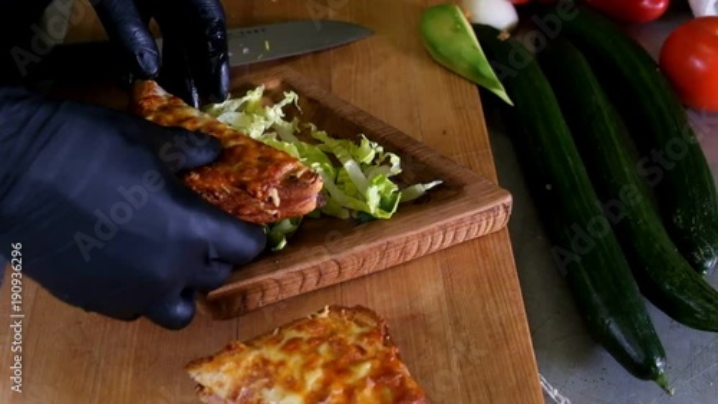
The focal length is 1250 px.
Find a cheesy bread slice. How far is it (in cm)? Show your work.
Location: (312, 364)
Opposite edges: (188, 373), (398, 358)
Size in pixels = sqrt((398 - 188)**2 + (373 - 358)**2) = 211 px
True size ~ 14.0 cm
Depth = focal length * true size / size in pixels = 1250 * 14.0 / 211 = 82.9 cm
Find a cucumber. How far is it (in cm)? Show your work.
Location: (575, 214)
Opposite edges: (491, 28), (667, 390)
Size in pixels = sqrt((667 - 491)**2 + (390 - 28)**2) = 403 px
True size ~ 31.2 cm
Depth = focal length * true size / size in pixels = 1250 * 31.2 / 403 = 96.8 cm
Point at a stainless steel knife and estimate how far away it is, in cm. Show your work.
Location: (237, 45)
Opposite edges: (30, 74), (369, 30)
Size in pixels = sqrt((369 - 30)**2 + (74 - 30)**2) = 342 px
True size ~ 29.8 cm
Depth = focal length * true size / size in pixels = 1250 * 29.8 / 342 = 108.9 cm
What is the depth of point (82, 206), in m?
0.823
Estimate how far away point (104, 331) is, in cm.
91.9
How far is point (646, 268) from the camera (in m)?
0.945
